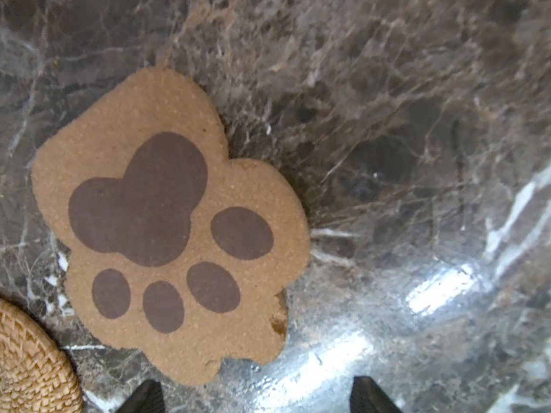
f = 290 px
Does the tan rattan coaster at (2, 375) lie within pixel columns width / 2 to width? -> No.
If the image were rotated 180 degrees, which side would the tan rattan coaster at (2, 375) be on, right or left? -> Right.
